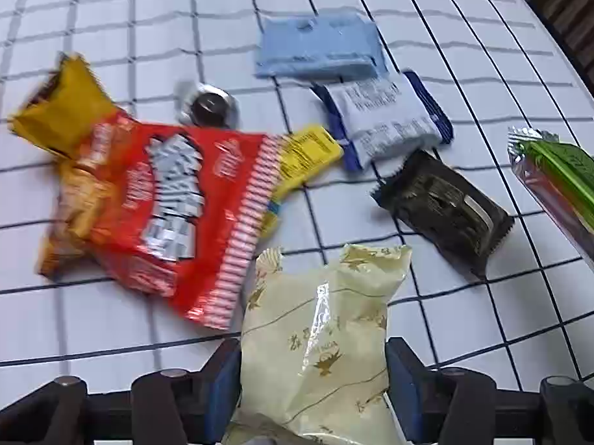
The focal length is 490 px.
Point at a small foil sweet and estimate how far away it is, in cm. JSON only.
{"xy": [208, 107], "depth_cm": 27.9}
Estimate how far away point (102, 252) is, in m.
0.205
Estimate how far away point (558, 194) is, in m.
0.196
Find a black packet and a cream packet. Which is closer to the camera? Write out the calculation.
Black packet: at (441, 209), depth ≈ 25.8 cm
Cream packet: at (324, 346), depth ≈ 12.8 cm
Depths: 12.8 < 25.8
Closer: cream packet
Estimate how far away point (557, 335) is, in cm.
26.9
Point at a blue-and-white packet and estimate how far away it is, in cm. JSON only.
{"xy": [383, 119], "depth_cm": 28.9}
